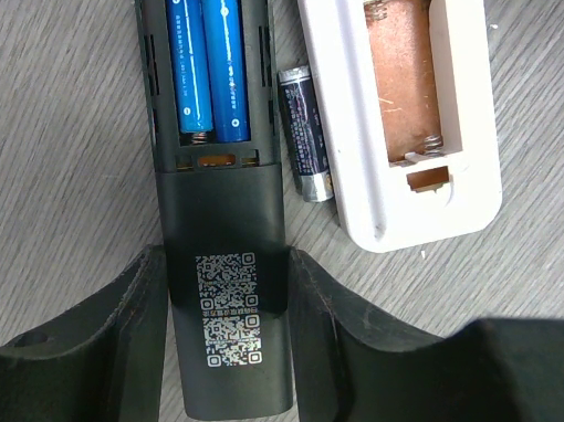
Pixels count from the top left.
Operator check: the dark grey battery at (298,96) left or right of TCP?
right

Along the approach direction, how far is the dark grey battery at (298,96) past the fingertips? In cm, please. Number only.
2.8

